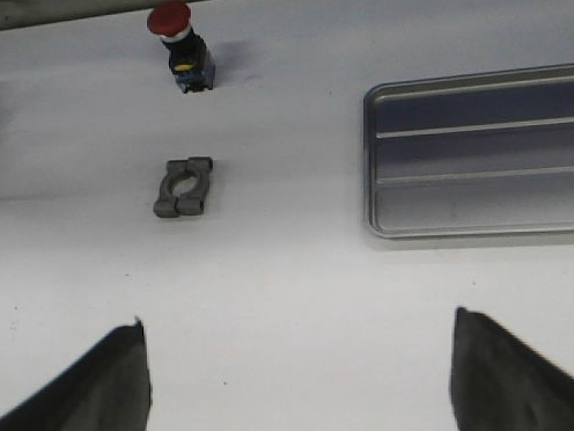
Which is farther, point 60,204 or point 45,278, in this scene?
point 60,204

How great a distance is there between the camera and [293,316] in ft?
1.28

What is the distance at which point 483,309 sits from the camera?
364 millimetres

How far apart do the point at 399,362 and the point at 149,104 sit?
0.33 m

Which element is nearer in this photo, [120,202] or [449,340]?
[449,340]

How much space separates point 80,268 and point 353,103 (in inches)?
10.21

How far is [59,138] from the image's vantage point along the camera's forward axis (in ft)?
1.77

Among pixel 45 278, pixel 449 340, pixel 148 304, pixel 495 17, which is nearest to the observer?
pixel 449 340

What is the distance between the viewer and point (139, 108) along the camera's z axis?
0.54m

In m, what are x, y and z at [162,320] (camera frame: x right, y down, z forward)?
(-0.089, 0.075, 0.413)

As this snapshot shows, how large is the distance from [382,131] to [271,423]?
0.23m

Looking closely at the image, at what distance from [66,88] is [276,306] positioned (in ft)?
1.11

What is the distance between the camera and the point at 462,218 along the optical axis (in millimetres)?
398

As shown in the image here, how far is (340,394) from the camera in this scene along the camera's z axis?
357mm

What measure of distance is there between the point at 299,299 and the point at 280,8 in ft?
1.02

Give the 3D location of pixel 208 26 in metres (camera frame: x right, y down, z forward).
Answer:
(-0.079, -0.191, 0.574)

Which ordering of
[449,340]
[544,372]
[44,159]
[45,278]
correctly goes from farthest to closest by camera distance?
[44,159] > [45,278] > [449,340] > [544,372]

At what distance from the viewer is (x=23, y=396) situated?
408 mm

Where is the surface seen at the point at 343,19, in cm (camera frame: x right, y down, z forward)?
(5.3, -18.4, 53.4)

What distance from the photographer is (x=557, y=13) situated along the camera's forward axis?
0.48 m

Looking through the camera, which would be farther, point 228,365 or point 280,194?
point 280,194

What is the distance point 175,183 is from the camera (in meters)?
0.47

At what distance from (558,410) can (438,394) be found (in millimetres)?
283
